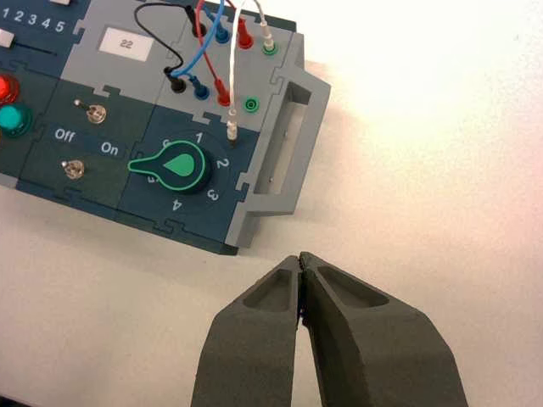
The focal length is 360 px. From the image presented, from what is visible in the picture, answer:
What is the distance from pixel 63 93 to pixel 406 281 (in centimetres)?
38.2

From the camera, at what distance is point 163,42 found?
33.6 cm

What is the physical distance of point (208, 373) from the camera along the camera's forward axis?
7.0 cm

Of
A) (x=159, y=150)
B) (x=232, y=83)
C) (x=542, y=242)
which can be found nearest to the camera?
(x=232, y=83)

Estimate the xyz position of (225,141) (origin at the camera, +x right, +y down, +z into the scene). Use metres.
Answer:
(-0.040, -0.054, 0.316)

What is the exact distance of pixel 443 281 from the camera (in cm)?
36.4

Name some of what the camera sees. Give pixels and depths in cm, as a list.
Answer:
- knob (176, 167): 29.4 cm

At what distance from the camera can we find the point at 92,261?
403 mm

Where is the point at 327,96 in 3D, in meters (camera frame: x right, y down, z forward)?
(0.049, -0.094, 0.314)

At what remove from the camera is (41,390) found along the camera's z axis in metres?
0.389

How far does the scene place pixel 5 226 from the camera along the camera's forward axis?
0.418 metres

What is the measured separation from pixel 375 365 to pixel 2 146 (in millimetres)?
387

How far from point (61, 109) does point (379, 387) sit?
0.364 m

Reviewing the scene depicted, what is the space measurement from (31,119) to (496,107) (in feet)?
1.541

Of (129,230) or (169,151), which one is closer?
(169,151)

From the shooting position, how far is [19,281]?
408 mm

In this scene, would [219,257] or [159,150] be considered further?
[219,257]

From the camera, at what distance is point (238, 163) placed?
31.1 centimetres
